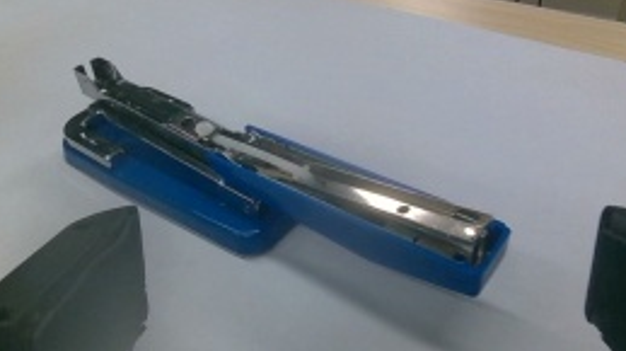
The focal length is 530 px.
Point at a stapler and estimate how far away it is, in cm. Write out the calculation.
Location: (242, 185)
Edge pixels: (251, 256), (296, 144)
Apparent size = √((296 - 251)² + (256 - 144)²) = 121 px
True size ≈ 4.7 cm
Depth = focal length × true size / apparent size = 530 × 4.7 / 121 = 20.6 cm
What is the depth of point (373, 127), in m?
0.266
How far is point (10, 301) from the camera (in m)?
0.064
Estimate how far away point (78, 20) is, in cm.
39.6
